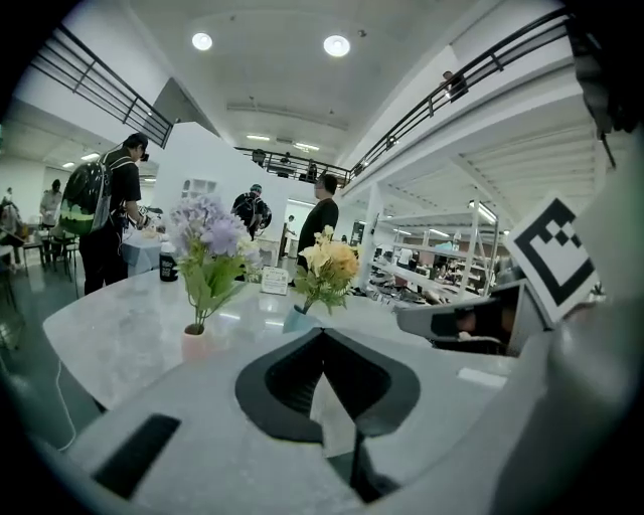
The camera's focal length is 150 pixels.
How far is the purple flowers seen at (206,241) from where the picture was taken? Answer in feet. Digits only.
0.5

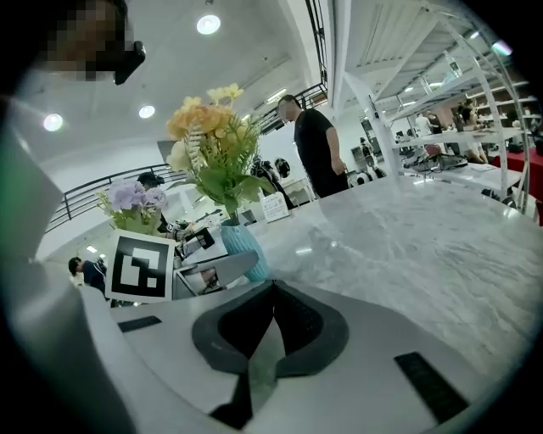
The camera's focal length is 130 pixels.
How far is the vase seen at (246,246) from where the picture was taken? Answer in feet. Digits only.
0.7

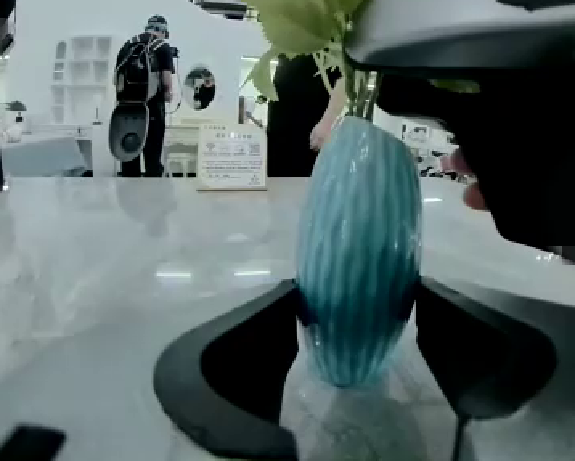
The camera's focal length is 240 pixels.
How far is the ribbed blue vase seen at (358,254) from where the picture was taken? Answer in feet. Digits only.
0.2

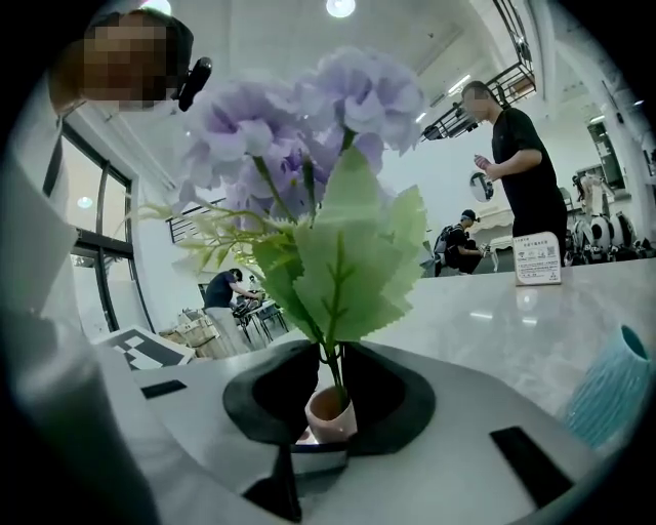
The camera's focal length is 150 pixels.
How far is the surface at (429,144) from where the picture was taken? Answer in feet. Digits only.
8.2

